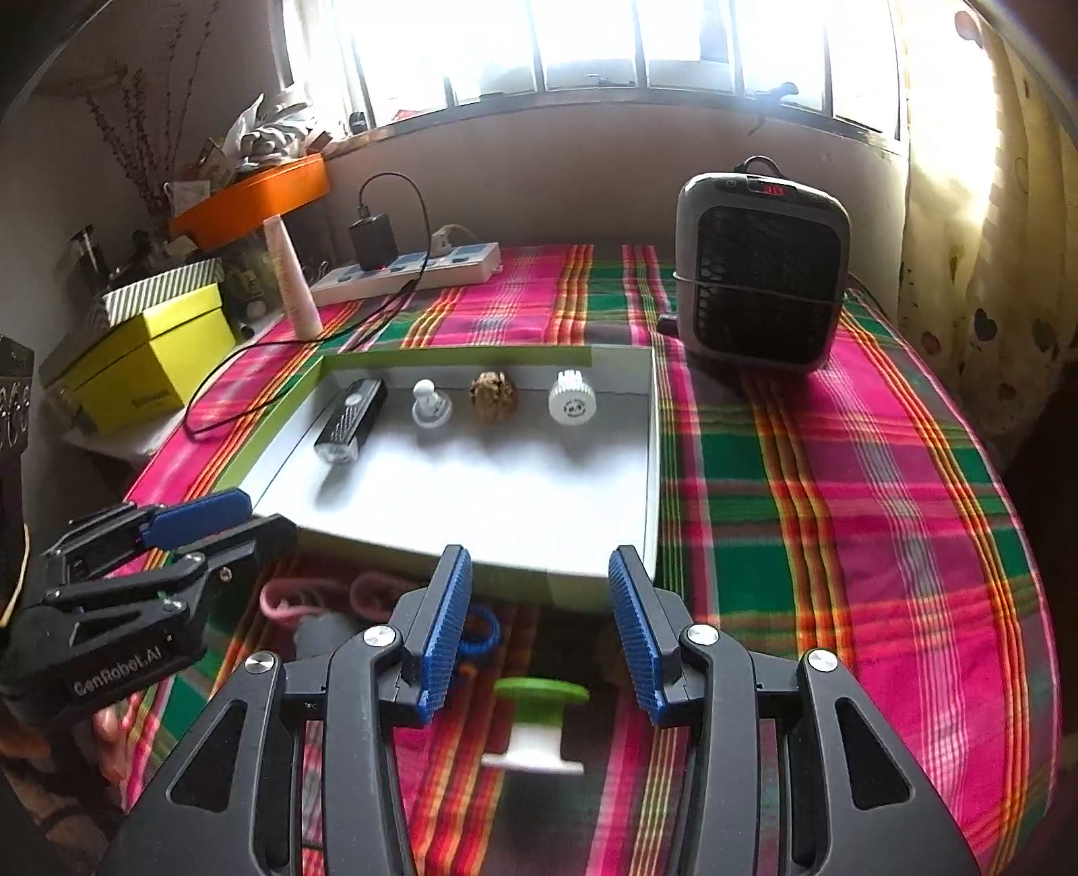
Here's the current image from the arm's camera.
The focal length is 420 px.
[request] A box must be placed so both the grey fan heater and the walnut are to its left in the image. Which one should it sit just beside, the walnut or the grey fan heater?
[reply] the grey fan heater
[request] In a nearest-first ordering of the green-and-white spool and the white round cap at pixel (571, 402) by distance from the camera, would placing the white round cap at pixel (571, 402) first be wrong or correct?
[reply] wrong
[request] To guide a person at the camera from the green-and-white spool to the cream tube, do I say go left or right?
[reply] left
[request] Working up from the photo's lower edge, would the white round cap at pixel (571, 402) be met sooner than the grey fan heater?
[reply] yes
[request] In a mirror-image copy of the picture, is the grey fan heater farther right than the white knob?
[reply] no
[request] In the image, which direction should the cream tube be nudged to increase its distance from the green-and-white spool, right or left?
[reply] left
